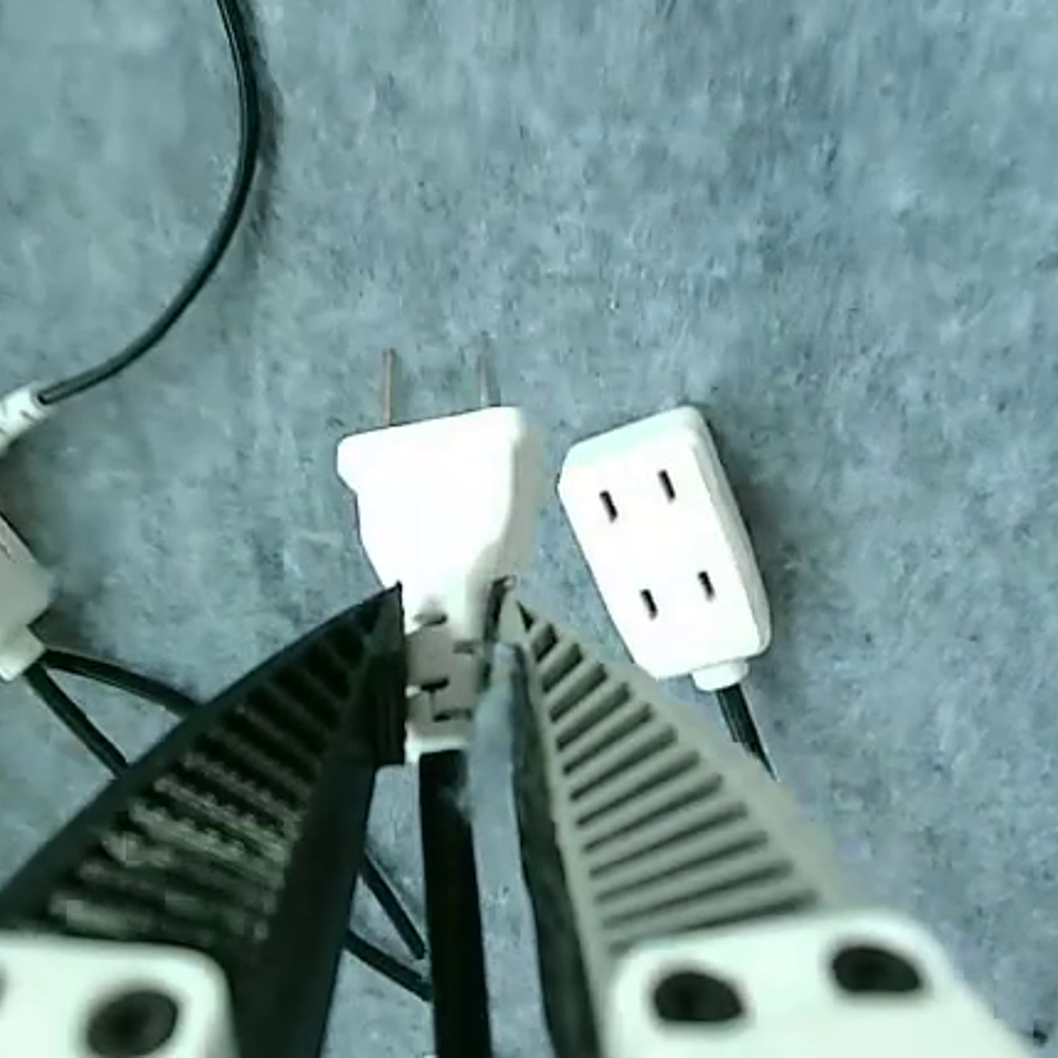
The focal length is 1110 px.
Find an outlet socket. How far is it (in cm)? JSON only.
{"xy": [664, 543], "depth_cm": 21.4}
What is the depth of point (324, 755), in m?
0.102
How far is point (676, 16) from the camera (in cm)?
20.1
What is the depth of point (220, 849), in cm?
8.9
